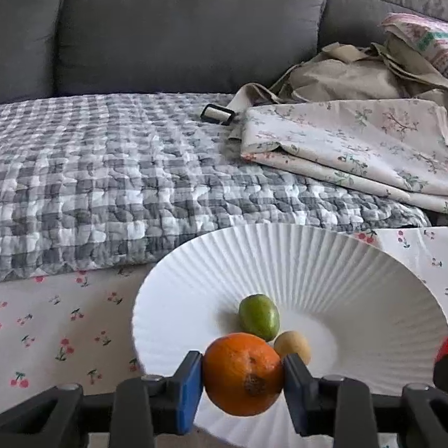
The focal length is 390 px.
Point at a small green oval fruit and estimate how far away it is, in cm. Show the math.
Pixel: (258, 316)
Opposite edges: (239, 317), (279, 317)
Size in pixels = 279 - 239 = 40 px
Actual size: about 2.8 cm
Distance from the camera = focal length * actual size / size in pixels = 390 * 2.8 / 40 = 27.3 cm
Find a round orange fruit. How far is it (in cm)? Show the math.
Pixel: (242, 374)
Opposite edges: (243, 332), (243, 416)
Size in pixels = 416 - 332 = 84 px
Actual size: about 3.1 cm
Distance from the camera = focal length * actual size / size in pixels = 390 * 3.1 / 84 = 14.4 cm
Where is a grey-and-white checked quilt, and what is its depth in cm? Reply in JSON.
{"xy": [42, 192], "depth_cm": 32.6}
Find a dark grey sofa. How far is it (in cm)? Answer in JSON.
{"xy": [172, 11], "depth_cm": 66.1}
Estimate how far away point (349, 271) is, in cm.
31.1
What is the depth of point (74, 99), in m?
0.651
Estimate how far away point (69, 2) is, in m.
0.632
